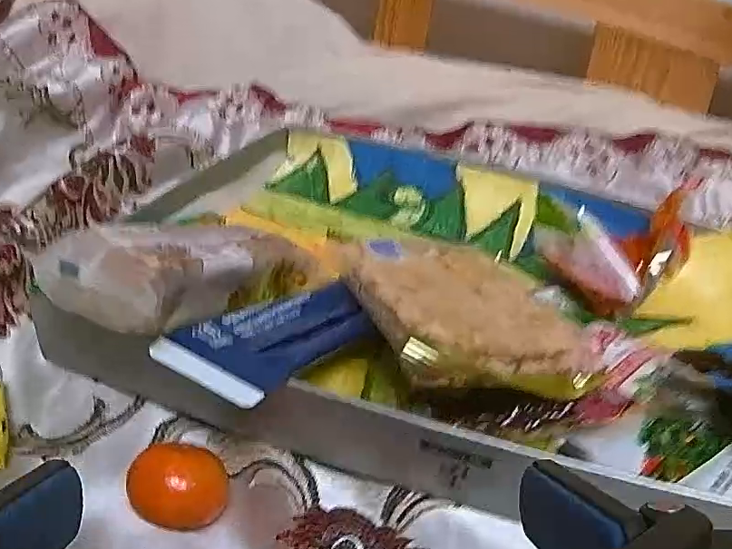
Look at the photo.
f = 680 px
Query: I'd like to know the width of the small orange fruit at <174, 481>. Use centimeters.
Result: 3.4 cm
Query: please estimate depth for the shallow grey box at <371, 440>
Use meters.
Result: 0.216 m
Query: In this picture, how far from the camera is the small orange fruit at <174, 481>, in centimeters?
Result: 20.9 cm
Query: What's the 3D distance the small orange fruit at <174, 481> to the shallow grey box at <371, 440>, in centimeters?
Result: 6.5 cm
